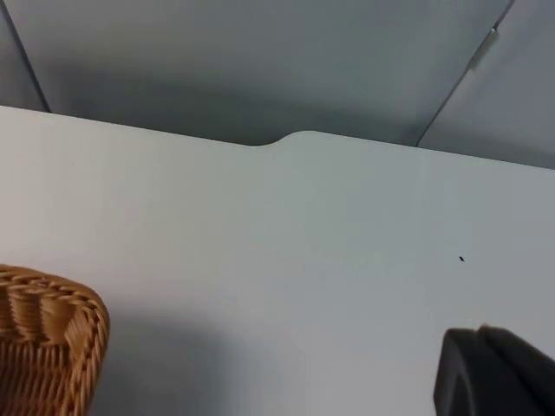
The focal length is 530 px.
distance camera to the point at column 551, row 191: 21.3 in.
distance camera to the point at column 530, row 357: 4.1 in.
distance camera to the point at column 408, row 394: 17.0 in.
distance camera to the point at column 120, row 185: 19.0 in.
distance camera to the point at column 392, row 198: 20.2 in.
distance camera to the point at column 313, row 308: 17.9 in.
